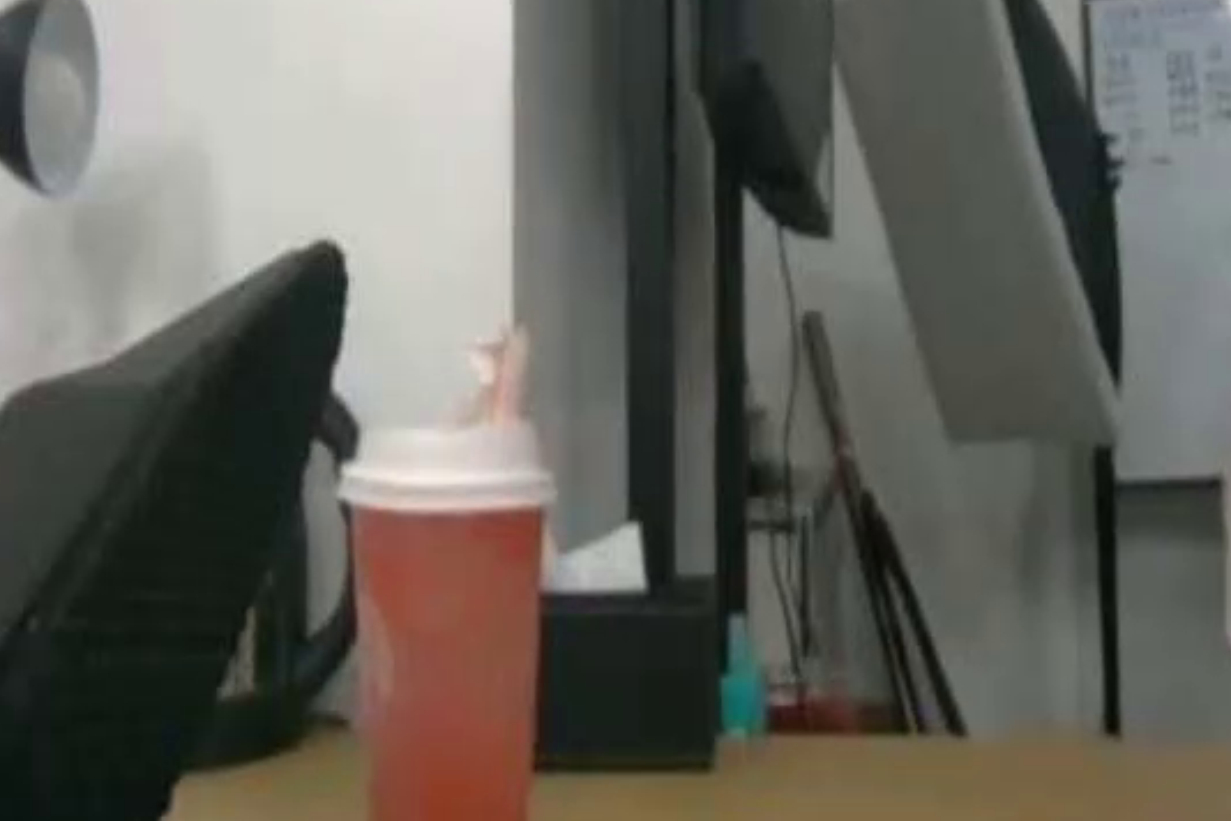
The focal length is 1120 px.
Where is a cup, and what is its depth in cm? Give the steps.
Pixel: (450, 503)
Edge pixels: (361, 728), (533, 716)
Apparent span = √((533 - 361)² + (728 - 716)²) = 172 px
True span ≈ 6.7 cm
Depth = focal length × true span / apparent span = 1120 × 6.7 / 172 = 43.6 cm
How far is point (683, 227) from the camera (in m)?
1.474
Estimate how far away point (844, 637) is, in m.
3.257
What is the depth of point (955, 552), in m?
3.323
